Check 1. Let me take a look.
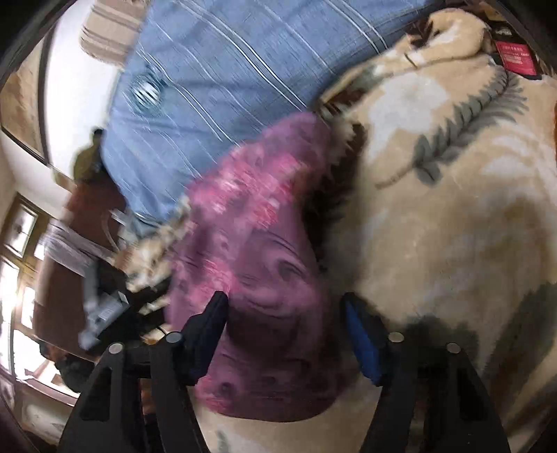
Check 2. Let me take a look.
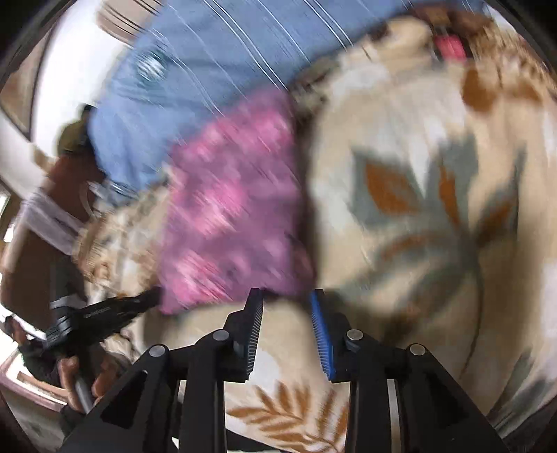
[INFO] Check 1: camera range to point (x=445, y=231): 0.081 m
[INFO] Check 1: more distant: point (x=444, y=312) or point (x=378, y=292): point (x=378, y=292)
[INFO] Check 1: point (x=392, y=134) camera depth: 0.145 m
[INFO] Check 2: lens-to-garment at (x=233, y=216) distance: 0.150 m
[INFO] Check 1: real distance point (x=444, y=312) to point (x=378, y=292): 0.036 m
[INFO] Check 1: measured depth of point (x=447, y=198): 0.084 m
